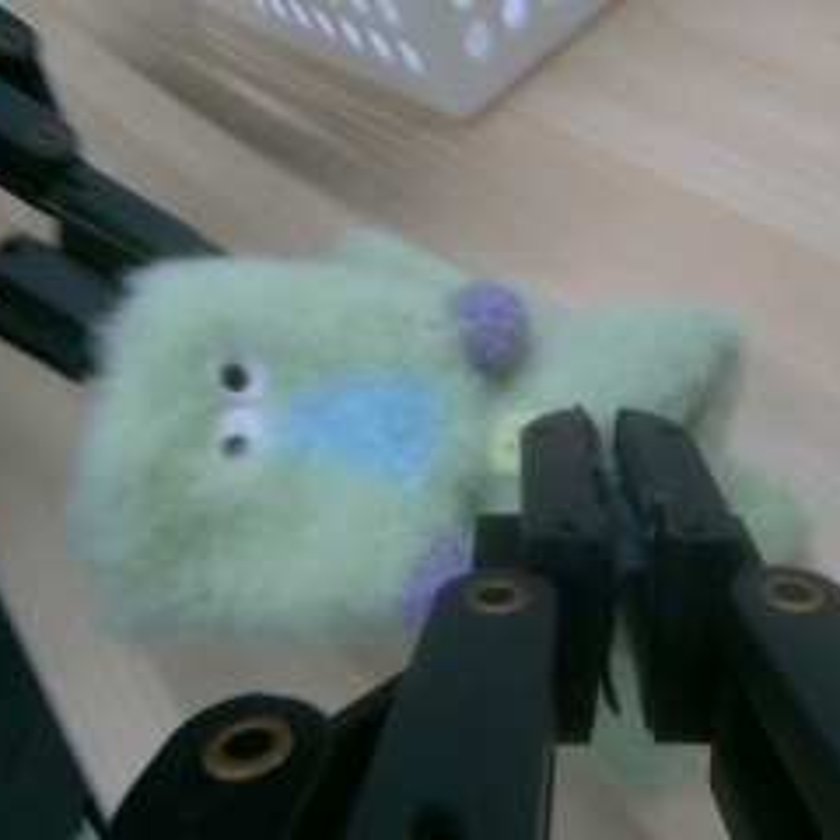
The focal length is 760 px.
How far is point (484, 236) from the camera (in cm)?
20.4
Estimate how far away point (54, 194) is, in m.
0.138
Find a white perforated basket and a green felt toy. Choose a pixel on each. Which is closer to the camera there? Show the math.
White perforated basket: at (442, 50), depth ≈ 20.8 cm
Green felt toy: at (323, 386), depth ≈ 11.8 cm
Compare the depths: 11.8 < 20.8
Closer to the camera: green felt toy
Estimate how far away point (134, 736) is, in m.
0.155
